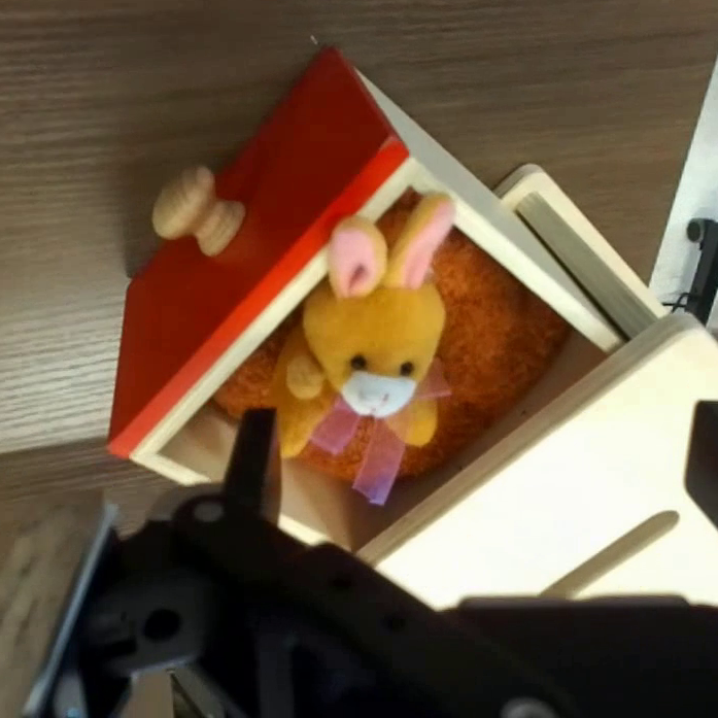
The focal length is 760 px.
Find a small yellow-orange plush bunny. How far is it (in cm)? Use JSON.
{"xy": [362, 343], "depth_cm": 19.1}
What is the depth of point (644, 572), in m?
0.264
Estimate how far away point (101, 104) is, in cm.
24.9
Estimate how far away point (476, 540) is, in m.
0.249
